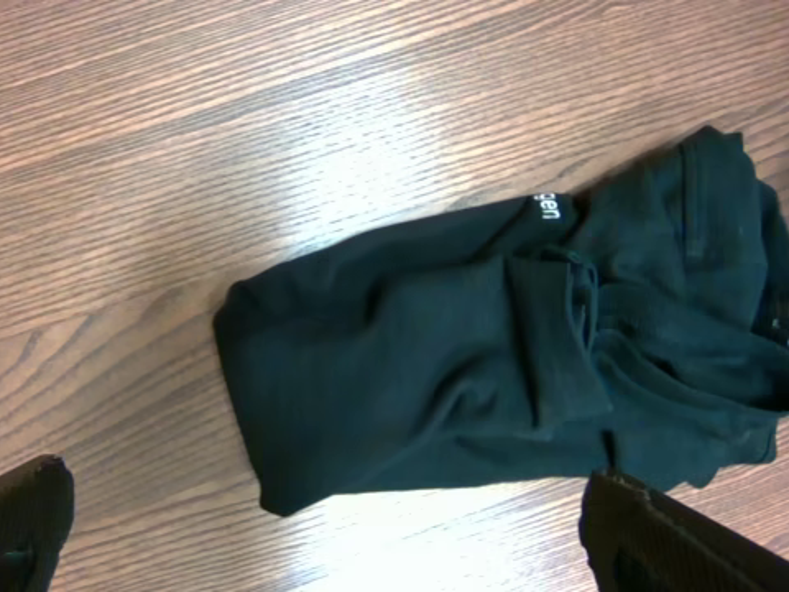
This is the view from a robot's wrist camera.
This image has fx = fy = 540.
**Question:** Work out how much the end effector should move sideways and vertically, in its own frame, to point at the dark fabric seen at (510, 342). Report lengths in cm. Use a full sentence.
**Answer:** It's 9.5 centimetres to the right and 7.3 centimetres down in the gripper's frame.

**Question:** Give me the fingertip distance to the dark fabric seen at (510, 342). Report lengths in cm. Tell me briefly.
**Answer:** The gap is 20.9 centimetres.

